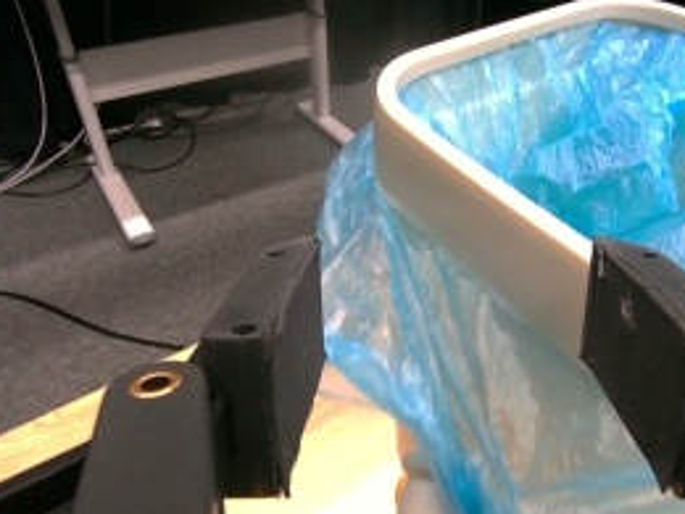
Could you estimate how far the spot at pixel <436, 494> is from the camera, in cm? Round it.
Roughly 18cm
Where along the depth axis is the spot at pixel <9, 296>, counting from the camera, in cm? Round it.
Roughly 145cm
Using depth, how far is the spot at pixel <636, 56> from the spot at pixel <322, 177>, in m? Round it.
Roughly 1.60m
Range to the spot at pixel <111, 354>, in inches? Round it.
Roughly 51in
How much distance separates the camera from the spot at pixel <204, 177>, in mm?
Roughly 1836mm
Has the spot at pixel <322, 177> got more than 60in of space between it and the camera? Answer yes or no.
Yes
